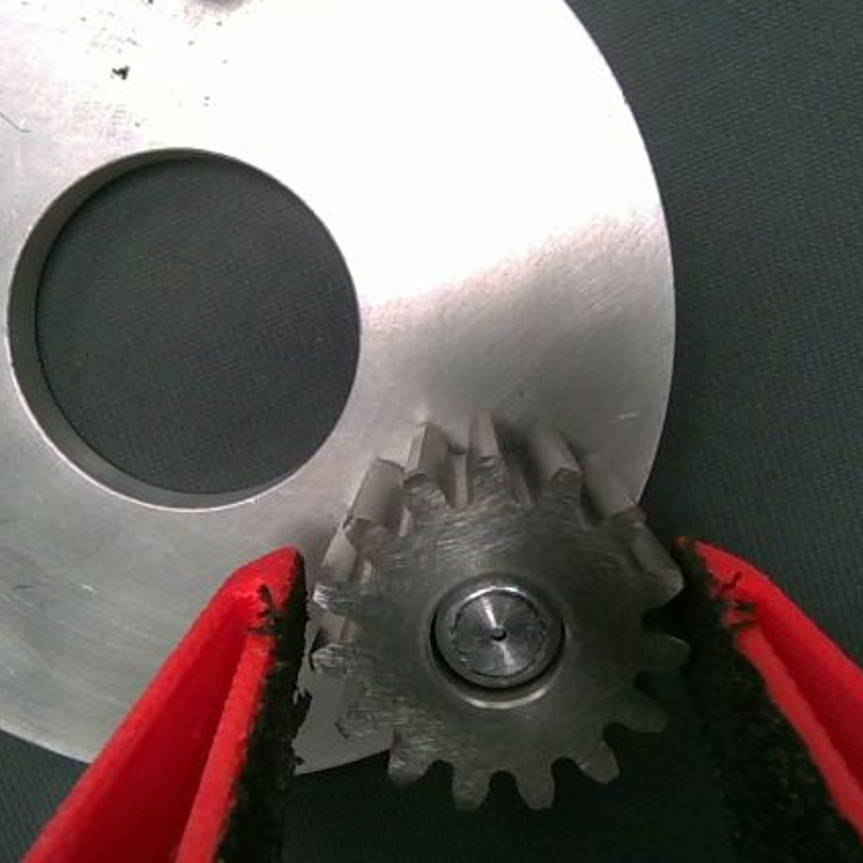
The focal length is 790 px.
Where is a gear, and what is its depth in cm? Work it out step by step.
Location: (500, 586)
Edges: (334, 549), (638, 673)
Size in pixels = √((638 − 334)² + (673 − 549)²) = 328 px
Real size ≈ 3.5 cm
Depth = focal length × real size ÷ size in pixels = 790 × 3.5 ÷ 328 = 8.4 cm
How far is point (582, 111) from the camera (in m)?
0.105
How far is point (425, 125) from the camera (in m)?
0.106
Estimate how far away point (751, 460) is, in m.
0.117
